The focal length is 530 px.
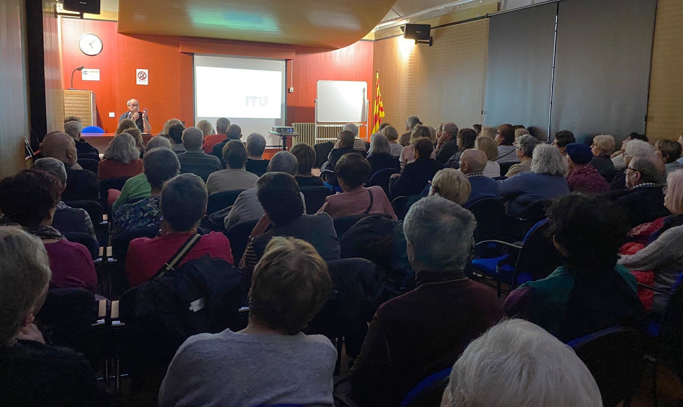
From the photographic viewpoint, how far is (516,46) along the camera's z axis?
9562 mm

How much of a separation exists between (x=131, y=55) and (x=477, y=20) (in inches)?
293

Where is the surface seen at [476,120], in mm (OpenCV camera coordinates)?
(2728, -1673, 10789)

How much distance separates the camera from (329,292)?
1506mm

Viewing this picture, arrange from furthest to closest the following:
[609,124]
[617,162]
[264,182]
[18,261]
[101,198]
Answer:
[609,124]
[617,162]
[101,198]
[264,182]
[18,261]

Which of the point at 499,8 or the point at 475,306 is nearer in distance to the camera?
the point at 475,306

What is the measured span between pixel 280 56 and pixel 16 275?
12346 millimetres

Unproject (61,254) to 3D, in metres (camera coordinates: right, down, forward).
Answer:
(-1.12, 0.20, 2.14)

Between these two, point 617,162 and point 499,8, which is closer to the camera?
point 617,162

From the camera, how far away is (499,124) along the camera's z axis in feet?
33.2

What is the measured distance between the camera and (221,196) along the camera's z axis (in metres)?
3.86

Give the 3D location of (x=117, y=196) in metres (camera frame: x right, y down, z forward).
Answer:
(-1.70, -0.05, 4.02)

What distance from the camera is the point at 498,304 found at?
173 centimetres

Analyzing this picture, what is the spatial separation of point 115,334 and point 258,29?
404 inches

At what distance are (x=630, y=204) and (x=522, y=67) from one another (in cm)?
660

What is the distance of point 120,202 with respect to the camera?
376 centimetres

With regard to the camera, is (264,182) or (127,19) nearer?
(264,182)

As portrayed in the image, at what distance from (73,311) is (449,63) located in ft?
34.9

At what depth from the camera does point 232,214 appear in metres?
3.38

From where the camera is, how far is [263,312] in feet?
4.52

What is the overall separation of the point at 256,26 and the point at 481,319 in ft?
34.5

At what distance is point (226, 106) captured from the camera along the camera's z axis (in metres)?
12.7

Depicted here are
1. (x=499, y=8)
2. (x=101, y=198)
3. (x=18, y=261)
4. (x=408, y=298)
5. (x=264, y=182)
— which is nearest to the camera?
(x=18, y=261)
